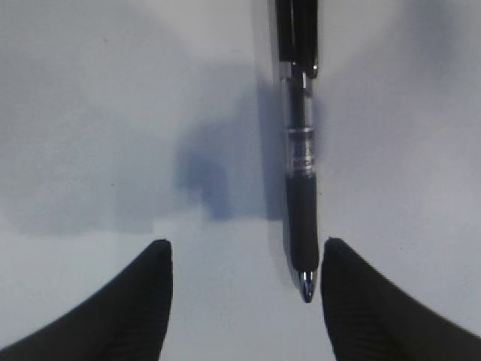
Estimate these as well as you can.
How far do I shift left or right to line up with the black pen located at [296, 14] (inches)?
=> right 0.6
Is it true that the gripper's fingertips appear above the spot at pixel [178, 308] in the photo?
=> yes
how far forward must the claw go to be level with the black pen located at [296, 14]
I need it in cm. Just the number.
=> 3.5
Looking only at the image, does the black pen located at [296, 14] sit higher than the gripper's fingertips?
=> yes
